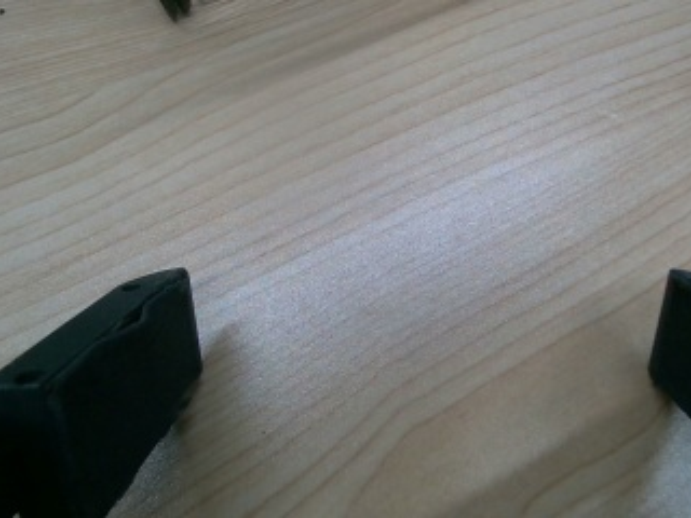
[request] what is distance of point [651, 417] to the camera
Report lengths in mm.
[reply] The camera is 90 mm from point [651, 417].
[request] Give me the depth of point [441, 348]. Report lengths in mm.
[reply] 98 mm from the camera.
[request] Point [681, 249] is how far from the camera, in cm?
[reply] 10.6 cm or so.
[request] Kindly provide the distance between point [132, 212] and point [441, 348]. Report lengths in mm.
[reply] Just about 80 mm.
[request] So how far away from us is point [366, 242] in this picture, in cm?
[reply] Estimated at 11.0 cm.
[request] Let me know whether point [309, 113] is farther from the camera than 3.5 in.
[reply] Yep
